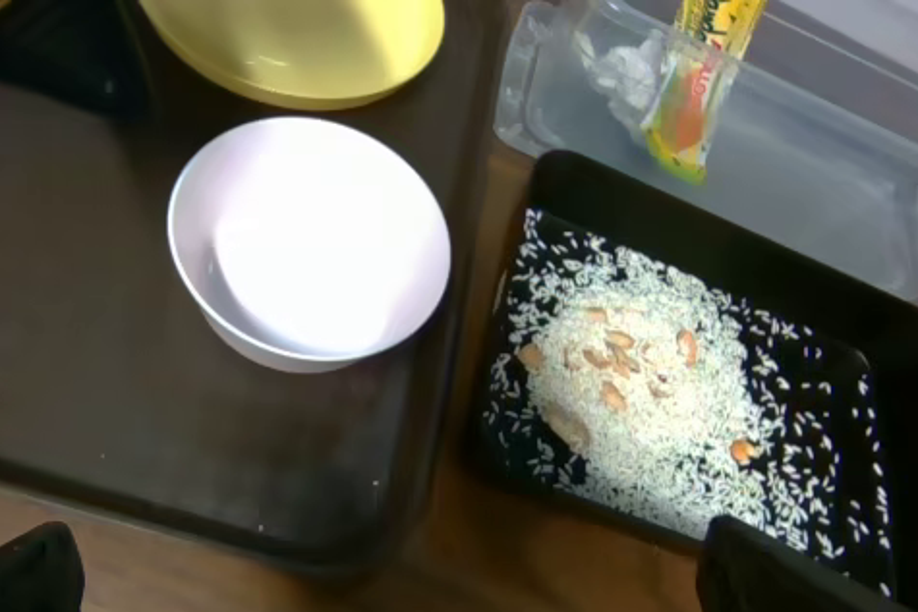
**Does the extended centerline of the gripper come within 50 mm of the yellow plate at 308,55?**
no

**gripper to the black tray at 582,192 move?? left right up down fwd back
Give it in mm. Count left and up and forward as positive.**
-115, +2, +290

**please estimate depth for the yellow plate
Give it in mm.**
365

